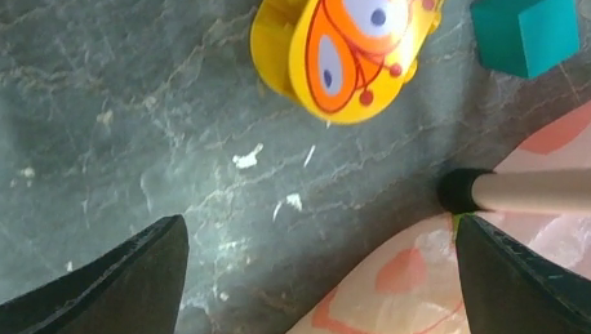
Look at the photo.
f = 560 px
**Question:** How far does point (49, 16) lie from the point of view of this shot (inches)? Answer in a sentence.
**Answer:** Relative to the camera, point (49, 16) sits at a depth of 5.9 inches.

**Question:** What's the camera's distance to point (389, 210) (inches)? Answer in a sentence.
**Answer:** Point (389, 210) sits 8.6 inches from the camera.

**Question:** Point (407, 311) further away than point (450, 212)? Reply YES or NO.
**Answer:** NO.

**Question:** Please tell me the depth of point (360, 208) as seen from the camera. (in inches) Answer in a sentence.
**Answer:** Seen from the camera, point (360, 208) lies at a depth of 8.3 inches.

**Question:** What's the z-distance of point (63, 248) from the camera (inches)? Answer in a sentence.
**Answer:** The camera depth at point (63, 248) is 6.8 inches.

**Question:** Using depth, how far is point (389, 210) from point (407, 311) (inches)? Answer in a sentence.
**Answer:** The Euclidean distance from point (389, 210) to point (407, 311) measures 1.6 inches.

